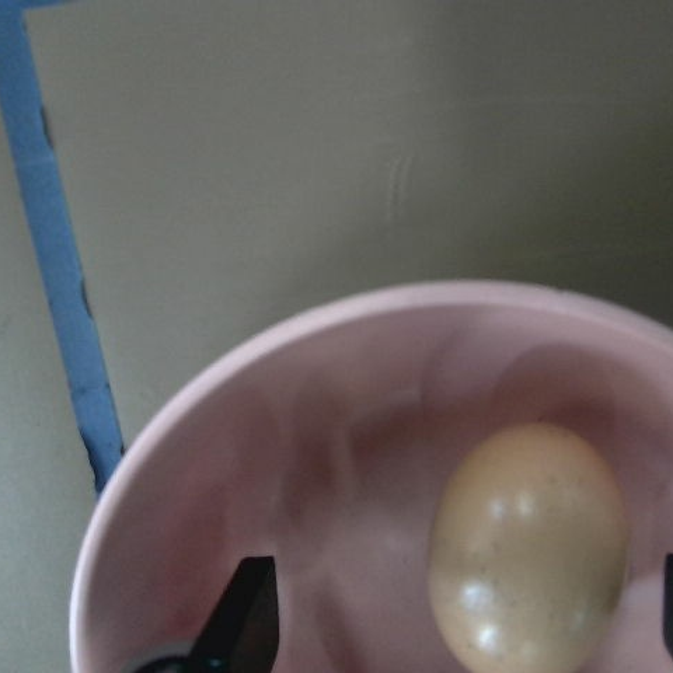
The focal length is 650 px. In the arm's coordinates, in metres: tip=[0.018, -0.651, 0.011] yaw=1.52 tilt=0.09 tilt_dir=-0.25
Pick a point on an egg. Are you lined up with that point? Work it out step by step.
Egg: at (529, 533)
Where the gripper would land: (466, 571)
Gap right in the picture ≈ 0.011 m
Gap up in the picture ≈ 0.025 m
Picture right, in the arm's axes = (cos(yaw), sin(yaw)) = (cos(1.52), sin(1.52)) = (0.051, 0.999)
Picture up, in the arm's axes = (-sin(yaw), cos(yaw)) = (-0.999, 0.051)
Move = gap right × picture right + gap up × picture up = 0.011 × (0.051, 0.999) + 0.025 × (-0.999, 0.051) = (-0.024, 0.012) m
New position = tip + move = (0.018, -0.651) + (-0.024, 0.012) = (-0.006, -0.639) m
Distance to move = √((-0.024)² + 0.012²) = 0.027 m
Lined up (within 0.02 m)? 0.027 ≥ 0.02, so no
